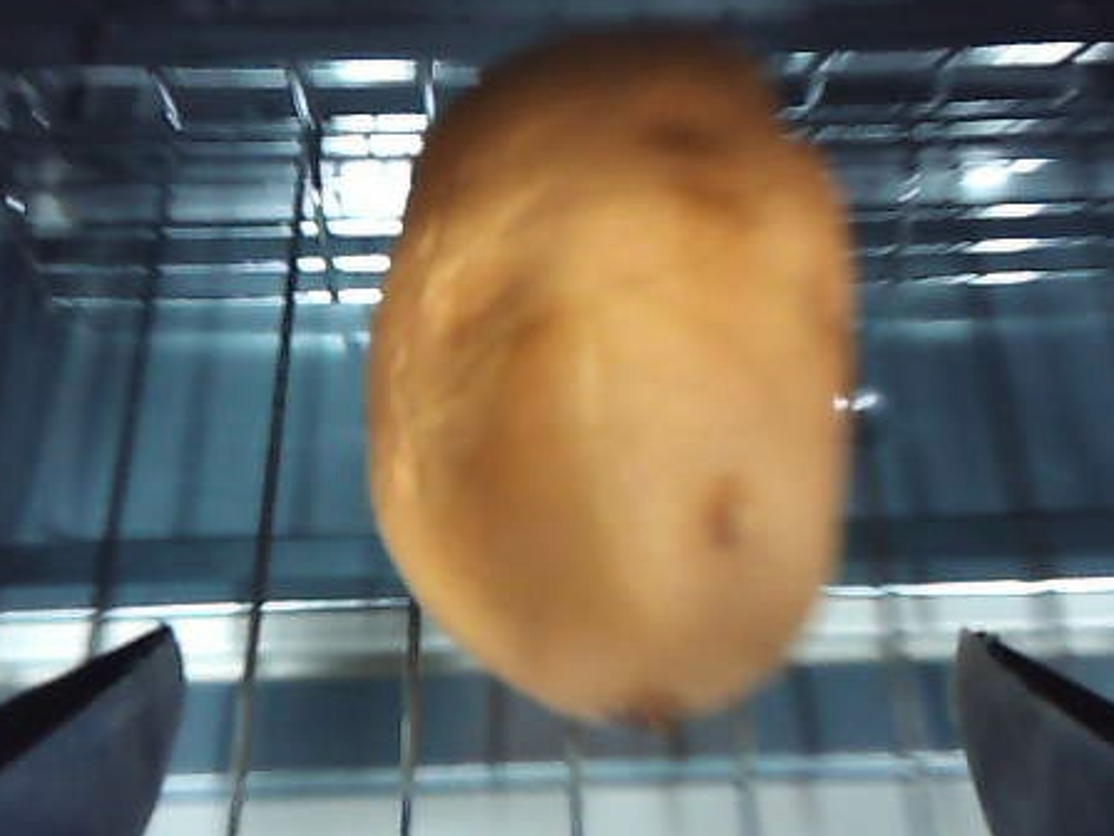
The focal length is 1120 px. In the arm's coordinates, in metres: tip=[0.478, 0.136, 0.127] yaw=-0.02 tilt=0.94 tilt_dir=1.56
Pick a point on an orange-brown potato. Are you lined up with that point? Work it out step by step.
Orange-brown potato: at (617, 369)
Going straight down, the gripper lands at: (588, 655)
Error right in the image ≈ 0.003 m
Error up in the image ≈ 0.021 m
Image right, in the arm's axes = (cos(yaw), sin(yaw)) = (cos(-0.02), sin(-0.02)) = (1.000, -0.020)
Image up, in the arm's axes = (-sin(yaw), cos(yaw)) = (0.020, 1.000)
Move = error right * image right + error up * image up = 0.003 * (1.000, -0.020) + 0.021 * (0.020, 1.000) = (0.003, 0.021) m
New position = tip + move = (0.478, 0.136) + (0.003, 0.021) = (0.481, 0.157) m
Length of the move = sqrt(0.003^2 + 0.021^2) = 0.021 m
Lined up (within 0.02 m)? 0.021 >= 0.02, so no
